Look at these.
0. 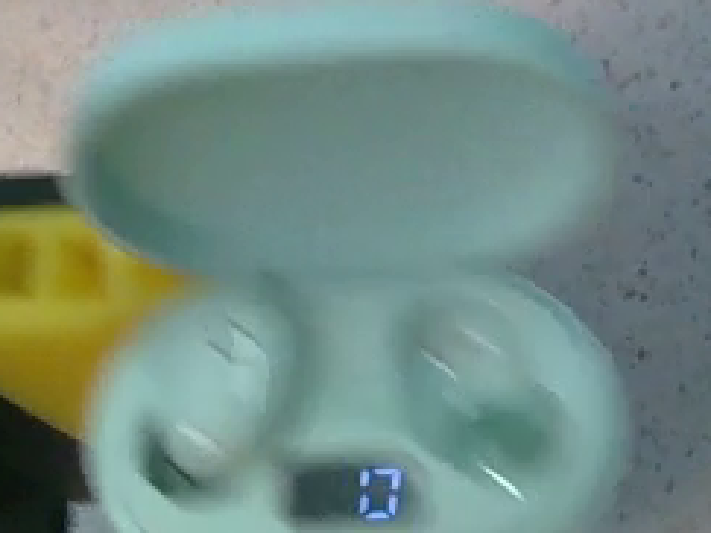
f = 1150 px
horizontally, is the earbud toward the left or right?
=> right
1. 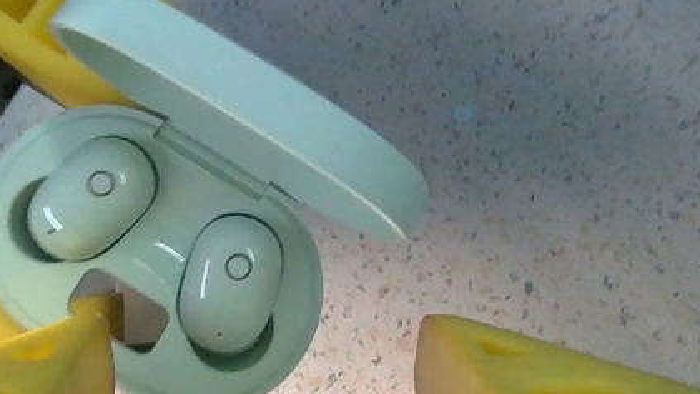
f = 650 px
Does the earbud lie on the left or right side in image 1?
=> left
